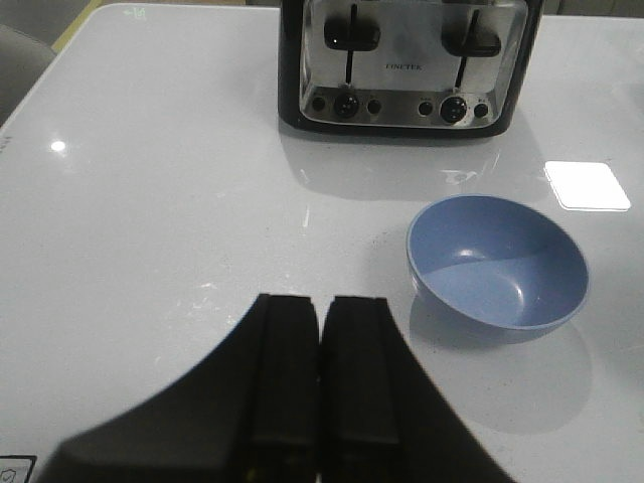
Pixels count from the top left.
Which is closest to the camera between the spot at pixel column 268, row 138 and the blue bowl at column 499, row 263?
The blue bowl at column 499, row 263
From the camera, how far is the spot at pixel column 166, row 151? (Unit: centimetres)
54.1cm
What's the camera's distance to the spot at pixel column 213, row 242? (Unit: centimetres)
44.8cm
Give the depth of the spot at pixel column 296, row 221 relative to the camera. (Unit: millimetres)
470mm
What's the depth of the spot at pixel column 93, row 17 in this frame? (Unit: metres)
0.771m
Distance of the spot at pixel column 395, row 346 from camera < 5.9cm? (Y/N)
N
